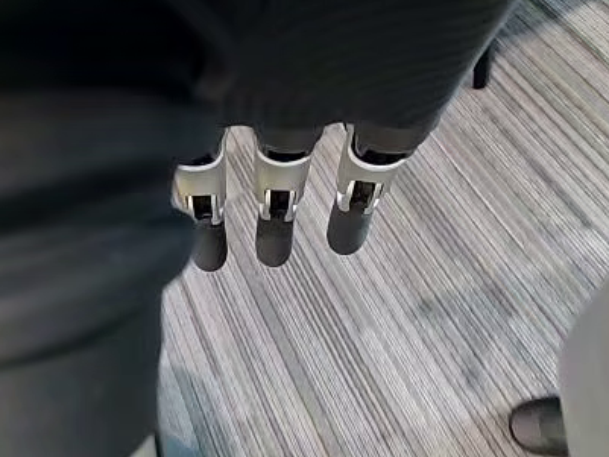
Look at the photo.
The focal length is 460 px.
Measured from the camera, point (x=600, y=73) is 65 centimetres away.
Of point (x=148, y=425) and point (x=538, y=328), the shallower in depth is point (x=148, y=425).
Seen from the camera, point (x=306, y=448) lies further off than point (x=451, y=93) by about 48 centimetres.
From point (x=148, y=425) to point (x=538, y=328) it is 58 centimetres.
distance from point (x=451, y=93) to point (x=306, y=448) is roughly 58 centimetres
From point (x=463, y=387) to point (x=304, y=343) it is 21 centimetres.
